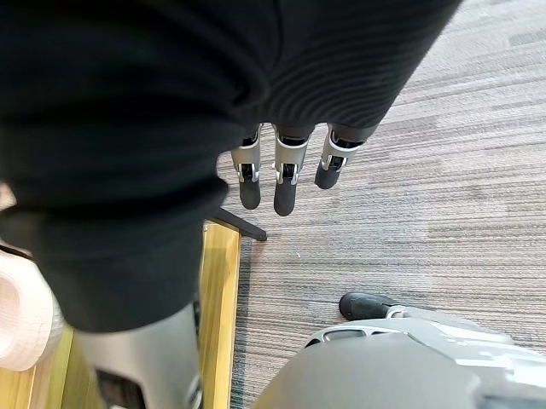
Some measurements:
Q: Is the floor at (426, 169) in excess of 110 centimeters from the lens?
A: no
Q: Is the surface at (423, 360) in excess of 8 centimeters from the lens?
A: yes
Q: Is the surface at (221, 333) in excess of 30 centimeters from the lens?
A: yes
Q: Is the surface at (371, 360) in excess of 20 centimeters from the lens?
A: no
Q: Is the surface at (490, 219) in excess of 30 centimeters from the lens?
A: yes
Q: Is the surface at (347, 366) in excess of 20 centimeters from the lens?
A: no
